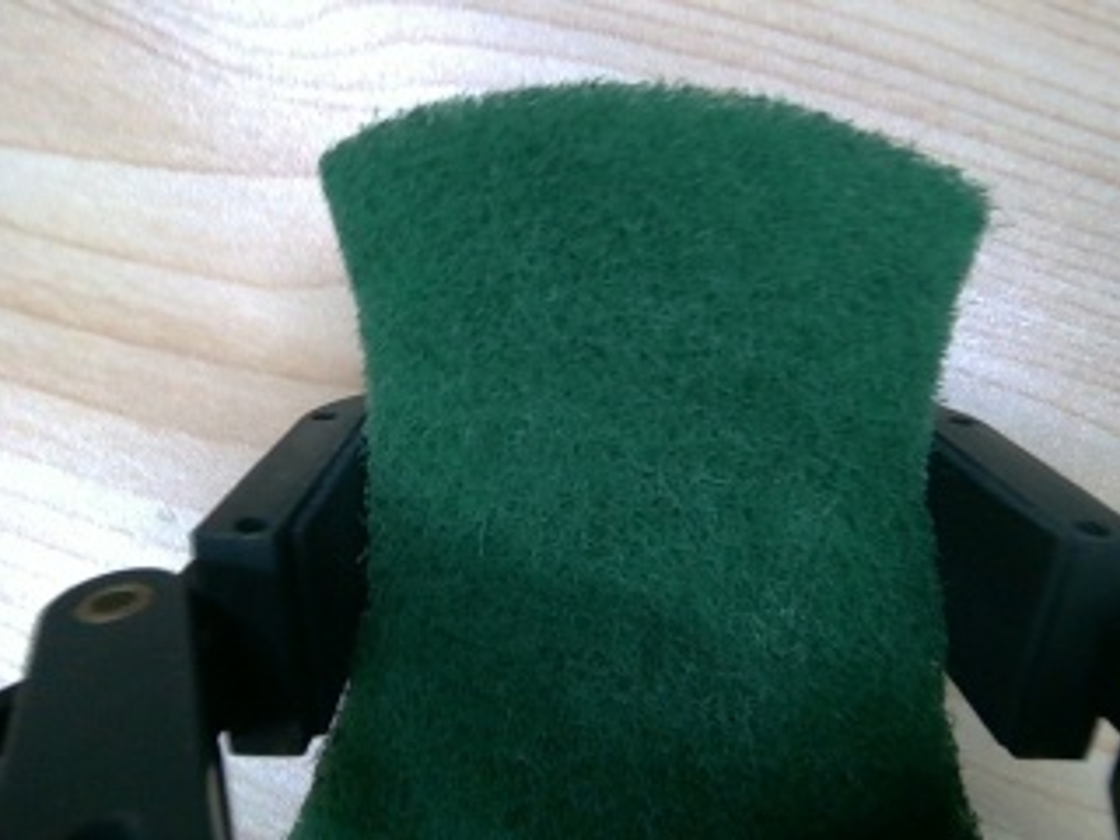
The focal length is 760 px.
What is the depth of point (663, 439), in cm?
7.1
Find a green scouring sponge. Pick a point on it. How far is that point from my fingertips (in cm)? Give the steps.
Where the fingertips would meet: pixel (629, 463), depth ≈ 11.2 cm
Green scouring sponge: pixel (656, 260), depth ≈ 7.2 cm
Ahead = object depth - fingertip depth = 7.2 - 11.2 = -4.0 cm
Right of the fingertips ≈ -0.1 cm
Down from the fingertips ≈ -2.2 cm
Total distance = sqrt(ahead^2 + right^2 + down^2) = sqrt((-4.0)^2 + (-0.1)^2 + (-2.2)^2) = 4.6 cm
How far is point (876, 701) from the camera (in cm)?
7.1
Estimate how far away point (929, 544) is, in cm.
7.8
